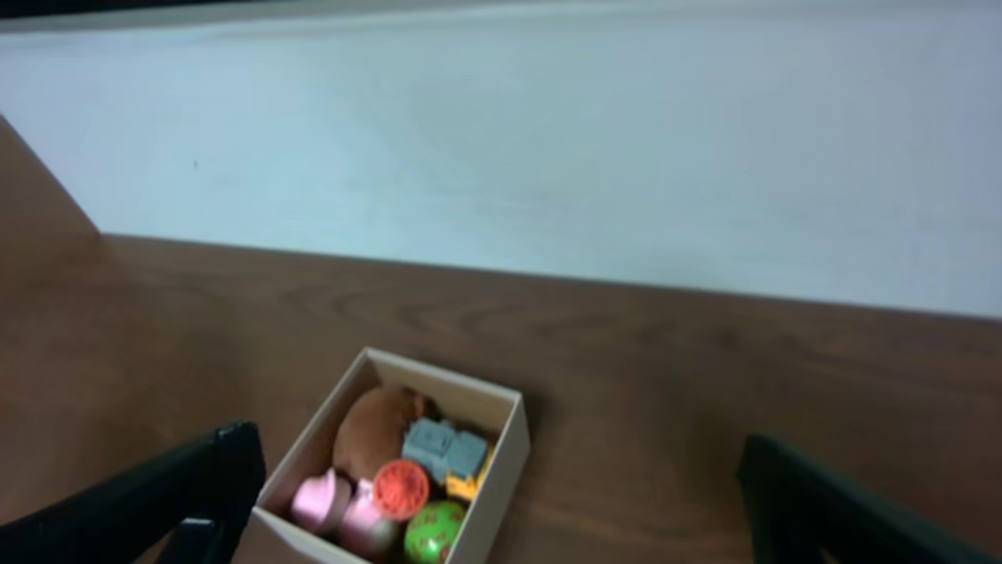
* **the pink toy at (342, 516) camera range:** 0.479 m
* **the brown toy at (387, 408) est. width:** 0.064 m
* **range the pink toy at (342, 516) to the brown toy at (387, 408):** 0.107 m
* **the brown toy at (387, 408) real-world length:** 0.101 m
